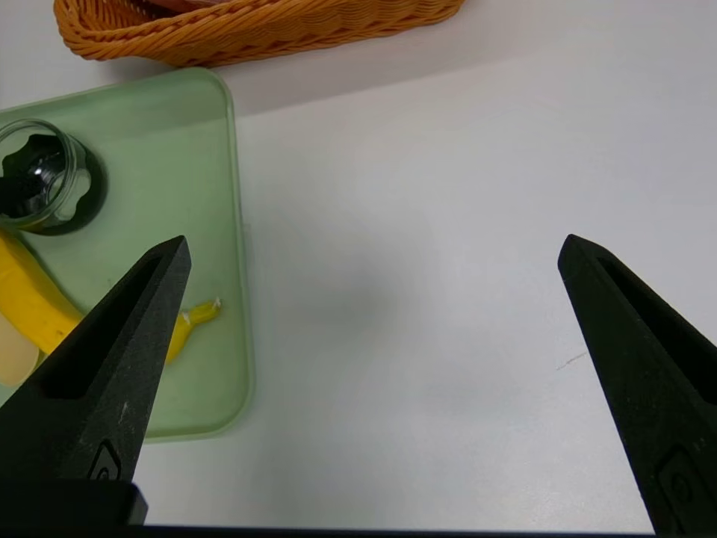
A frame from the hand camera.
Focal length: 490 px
The point at (89,26) lies at roughly 30 cm from the camera.
The distance between the lens and the point at (168,428) is 32 cm.
The depth of the point at (520,123) is 34 cm.
The point at (200,124) lies at roughly 36 cm from the camera.
Out of the point at (91,138) and the point at (353,487), the one further from the camera is the point at (91,138).
The point at (450,477) lies at roughly 30 cm from the camera.
Between the point at (520,123) and the point at (450,477), the distance is 23 cm.
The vector from the point at (200,124) to the point at (168,428) has a length of 22 cm.
